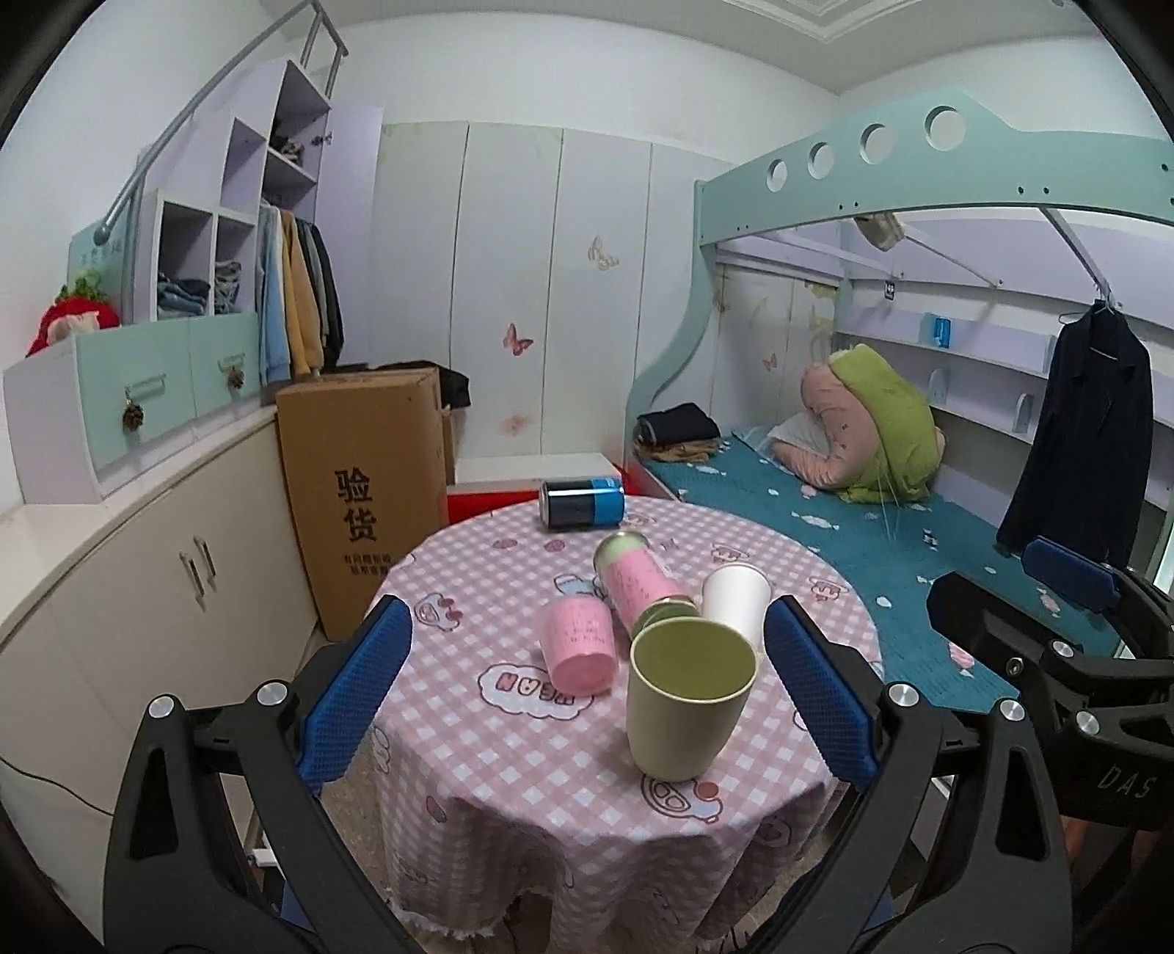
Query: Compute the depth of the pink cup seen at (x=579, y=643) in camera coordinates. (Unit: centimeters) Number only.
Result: 33.1
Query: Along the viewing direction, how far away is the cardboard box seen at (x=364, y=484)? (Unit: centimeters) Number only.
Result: 112.6
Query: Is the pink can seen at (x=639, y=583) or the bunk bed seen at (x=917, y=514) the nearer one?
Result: pink can
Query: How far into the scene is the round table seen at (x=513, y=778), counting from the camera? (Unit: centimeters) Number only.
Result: 25.8
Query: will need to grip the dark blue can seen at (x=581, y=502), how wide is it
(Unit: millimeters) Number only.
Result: 70
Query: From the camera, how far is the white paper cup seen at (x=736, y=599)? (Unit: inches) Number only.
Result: 15.0
